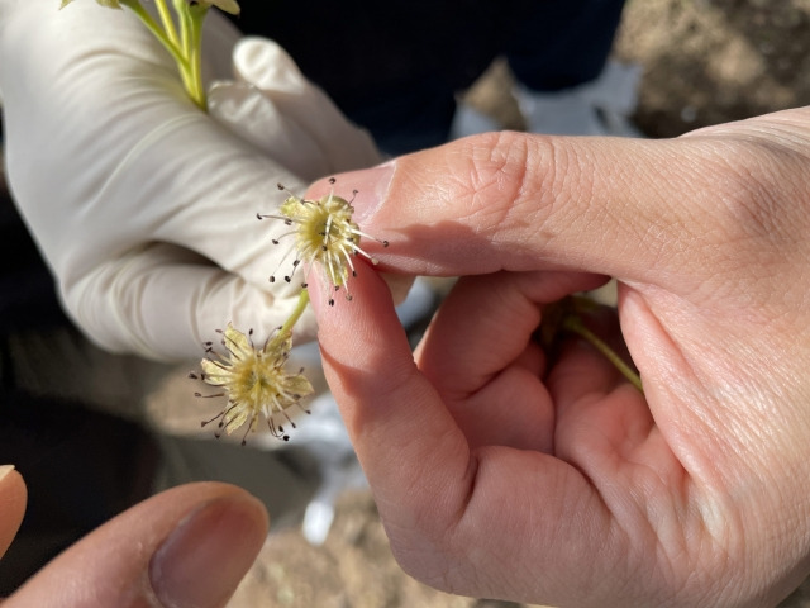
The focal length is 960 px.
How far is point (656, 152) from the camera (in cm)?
14.3
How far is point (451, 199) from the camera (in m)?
0.141
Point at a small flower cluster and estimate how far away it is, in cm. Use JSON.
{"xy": [267, 362], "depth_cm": 14.5}
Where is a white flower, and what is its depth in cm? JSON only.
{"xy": [323, 237], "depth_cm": 14.5}
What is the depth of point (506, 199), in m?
0.139
